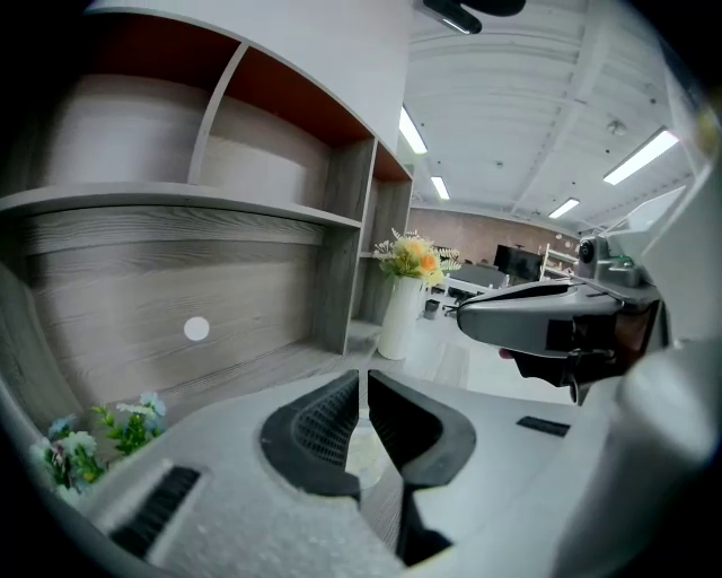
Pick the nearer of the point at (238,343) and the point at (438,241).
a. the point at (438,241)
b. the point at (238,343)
b. the point at (238,343)

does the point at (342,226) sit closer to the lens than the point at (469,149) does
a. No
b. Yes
b. Yes

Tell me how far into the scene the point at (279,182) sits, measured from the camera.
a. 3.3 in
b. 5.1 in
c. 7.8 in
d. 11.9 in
d. 11.9 in

